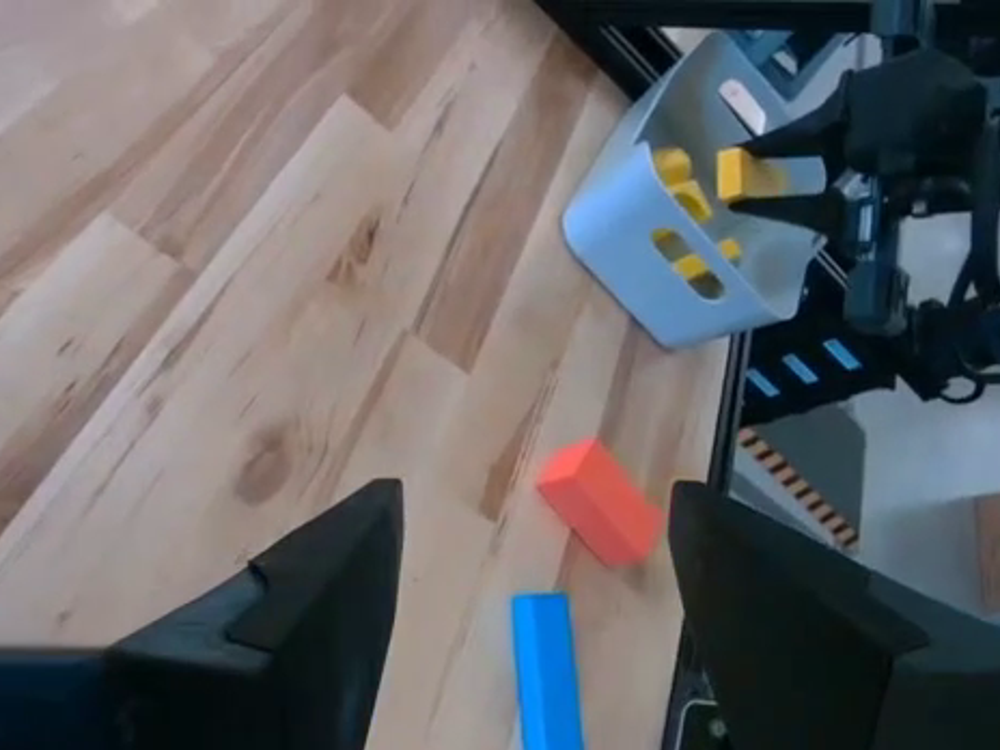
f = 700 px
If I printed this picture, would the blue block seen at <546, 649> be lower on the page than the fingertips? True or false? True.
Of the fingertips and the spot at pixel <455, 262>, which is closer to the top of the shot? The spot at pixel <455, 262>.
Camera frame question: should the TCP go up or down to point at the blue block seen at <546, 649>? down
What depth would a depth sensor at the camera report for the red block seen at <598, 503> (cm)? 34.9
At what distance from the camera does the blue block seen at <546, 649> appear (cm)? 32.2
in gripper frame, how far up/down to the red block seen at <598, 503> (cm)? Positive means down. 11.5
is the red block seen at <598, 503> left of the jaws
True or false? False.
